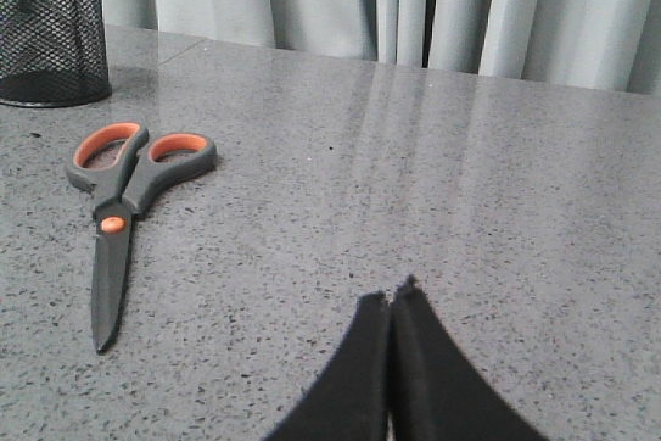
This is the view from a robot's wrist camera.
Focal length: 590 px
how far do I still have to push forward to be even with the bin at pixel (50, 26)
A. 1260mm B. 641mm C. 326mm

C. 326mm

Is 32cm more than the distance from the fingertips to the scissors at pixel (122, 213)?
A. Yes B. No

A. Yes

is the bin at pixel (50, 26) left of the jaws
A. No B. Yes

B. Yes

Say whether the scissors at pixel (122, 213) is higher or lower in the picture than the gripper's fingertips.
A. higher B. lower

A. higher

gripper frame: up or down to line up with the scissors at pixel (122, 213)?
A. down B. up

A. down

